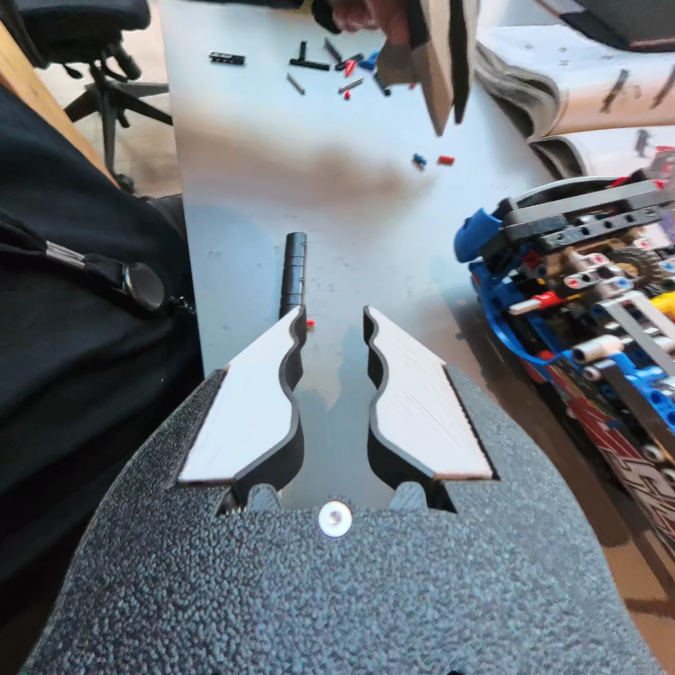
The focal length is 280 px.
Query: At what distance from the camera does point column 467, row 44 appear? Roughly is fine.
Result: approximately 216mm
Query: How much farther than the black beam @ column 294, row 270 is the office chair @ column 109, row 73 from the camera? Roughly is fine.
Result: approximately 845mm
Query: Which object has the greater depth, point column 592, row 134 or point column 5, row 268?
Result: point column 592, row 134
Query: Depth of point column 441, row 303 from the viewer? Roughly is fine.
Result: approximately 204mm
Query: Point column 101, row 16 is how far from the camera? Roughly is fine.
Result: approximately 872mm
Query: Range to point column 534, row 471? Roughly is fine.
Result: approximately 64mm
